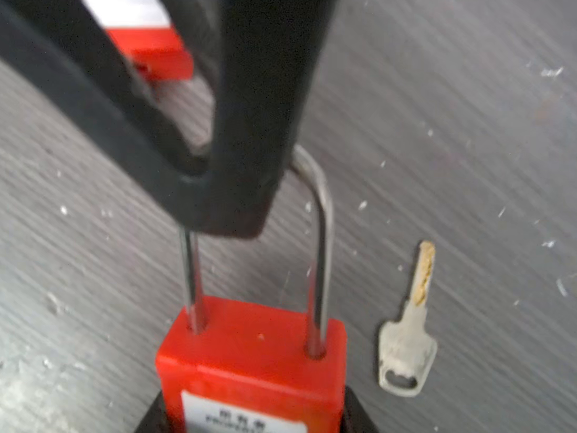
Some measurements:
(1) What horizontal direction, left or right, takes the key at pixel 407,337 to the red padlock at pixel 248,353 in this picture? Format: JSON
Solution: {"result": "left"}
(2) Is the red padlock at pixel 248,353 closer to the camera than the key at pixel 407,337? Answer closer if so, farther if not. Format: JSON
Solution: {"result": "closer"}
